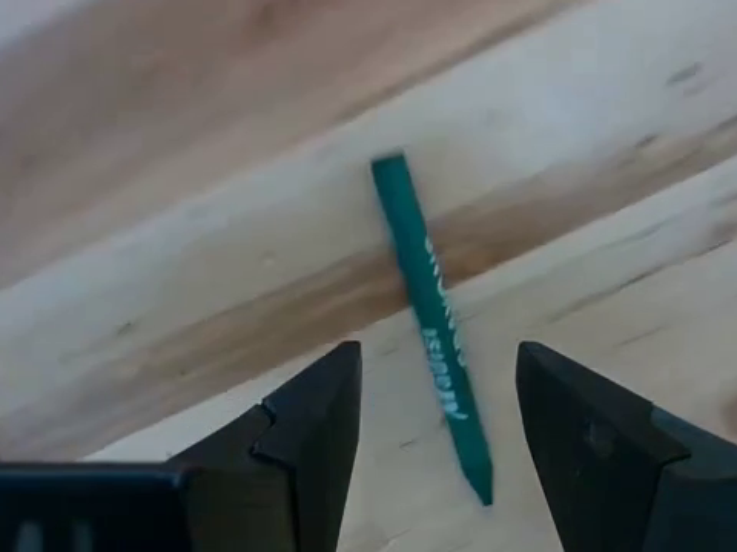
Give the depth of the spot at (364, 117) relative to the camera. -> 10.9 cm
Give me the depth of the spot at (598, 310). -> 11.5 cm
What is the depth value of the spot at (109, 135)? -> 11.2 cm
